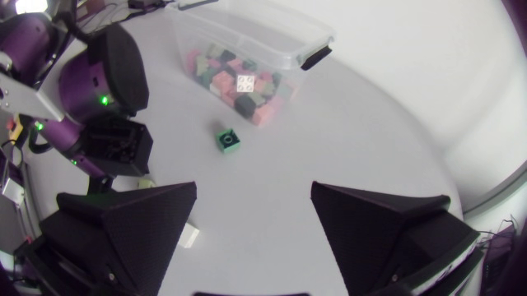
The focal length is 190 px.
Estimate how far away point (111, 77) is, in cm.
8.9
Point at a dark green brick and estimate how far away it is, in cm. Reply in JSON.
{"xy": [229, 140], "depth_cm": 31.2}
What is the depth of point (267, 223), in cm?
26.1
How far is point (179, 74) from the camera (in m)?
0.408
